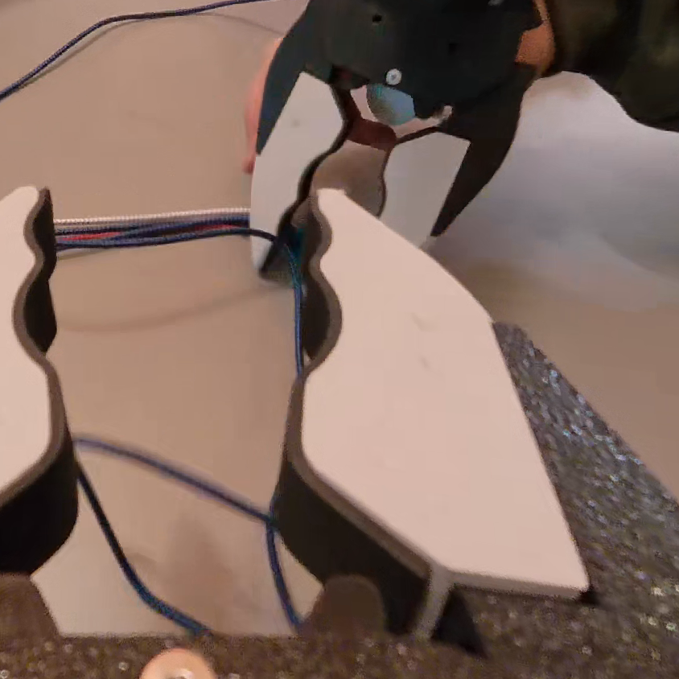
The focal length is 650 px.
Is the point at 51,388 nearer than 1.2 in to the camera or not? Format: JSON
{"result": false}
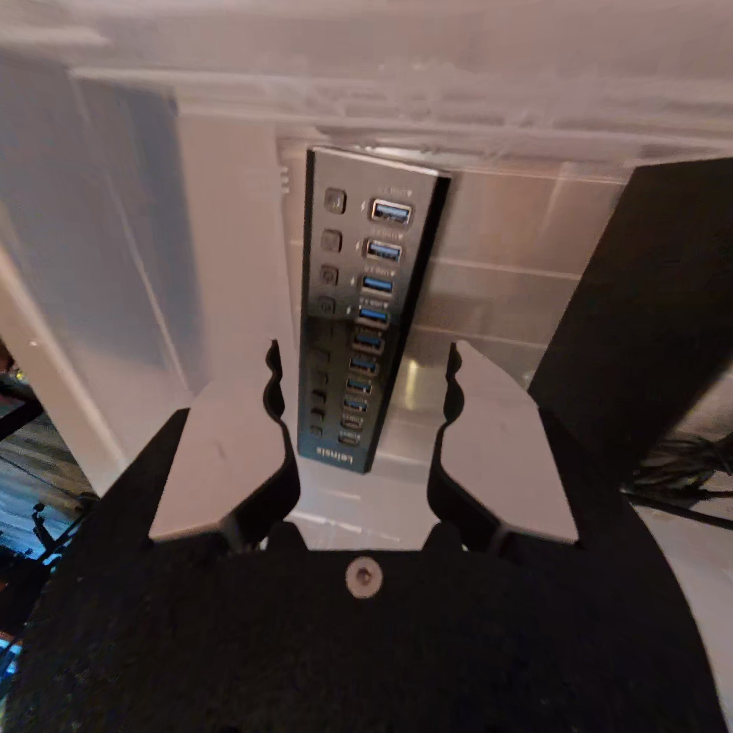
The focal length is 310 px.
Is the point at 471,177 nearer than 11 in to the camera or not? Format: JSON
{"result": true}
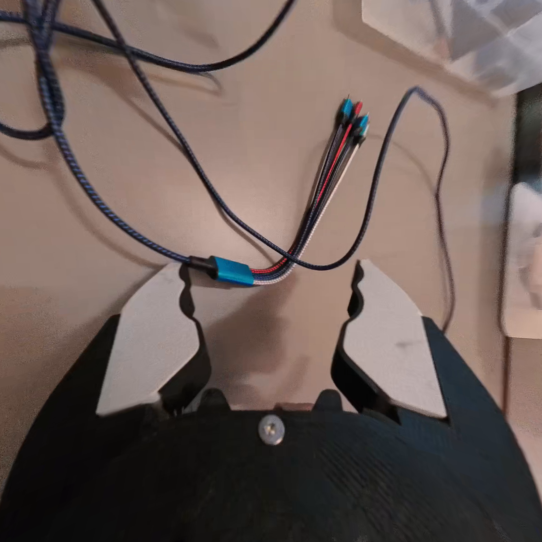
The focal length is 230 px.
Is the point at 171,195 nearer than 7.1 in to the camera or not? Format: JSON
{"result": true}
